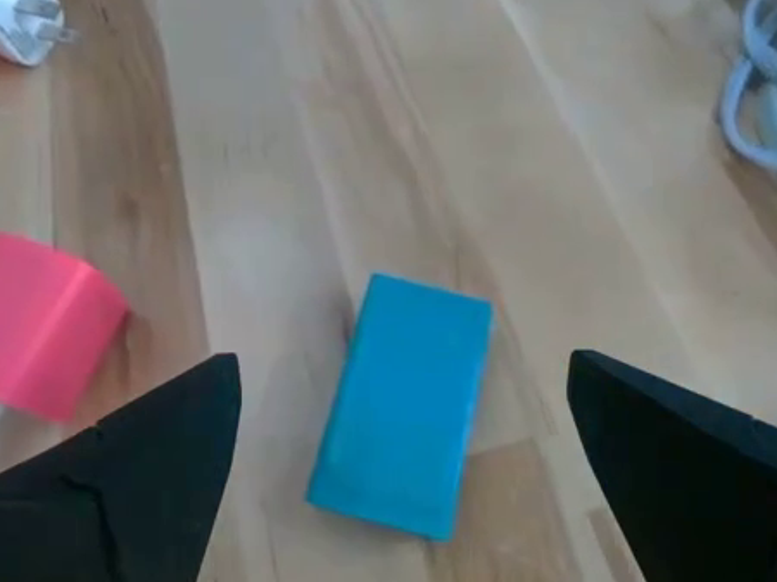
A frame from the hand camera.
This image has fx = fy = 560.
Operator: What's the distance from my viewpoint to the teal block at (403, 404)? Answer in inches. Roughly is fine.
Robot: 5
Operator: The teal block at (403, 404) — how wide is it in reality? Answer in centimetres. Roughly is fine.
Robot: 3
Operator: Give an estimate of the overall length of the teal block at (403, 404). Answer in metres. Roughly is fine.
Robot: 0.06
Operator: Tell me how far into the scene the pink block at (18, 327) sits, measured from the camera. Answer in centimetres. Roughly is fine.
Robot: 13
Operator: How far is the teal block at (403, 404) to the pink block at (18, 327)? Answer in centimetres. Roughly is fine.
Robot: 9
